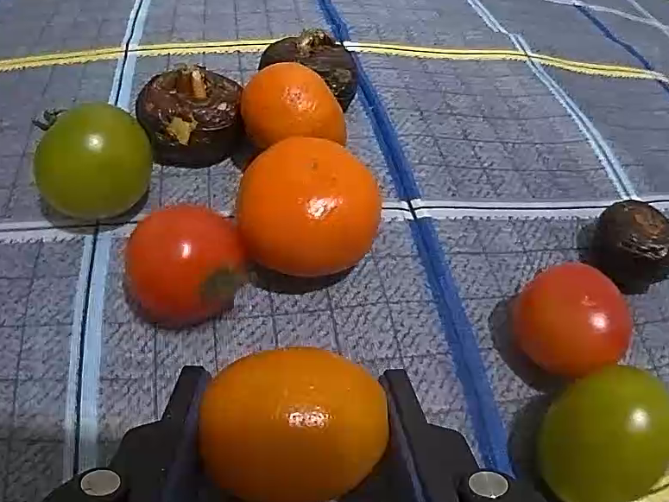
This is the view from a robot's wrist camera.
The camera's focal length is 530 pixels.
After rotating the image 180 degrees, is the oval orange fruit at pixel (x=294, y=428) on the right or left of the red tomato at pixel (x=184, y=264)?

left

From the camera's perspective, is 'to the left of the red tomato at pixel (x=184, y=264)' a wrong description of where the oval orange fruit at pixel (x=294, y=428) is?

yes

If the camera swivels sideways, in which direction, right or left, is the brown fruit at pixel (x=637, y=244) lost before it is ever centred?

left

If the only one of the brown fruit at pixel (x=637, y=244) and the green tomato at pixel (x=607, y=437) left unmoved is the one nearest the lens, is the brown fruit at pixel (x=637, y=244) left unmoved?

no

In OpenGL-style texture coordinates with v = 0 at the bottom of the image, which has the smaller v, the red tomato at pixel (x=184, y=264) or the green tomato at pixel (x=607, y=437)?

the green tomato

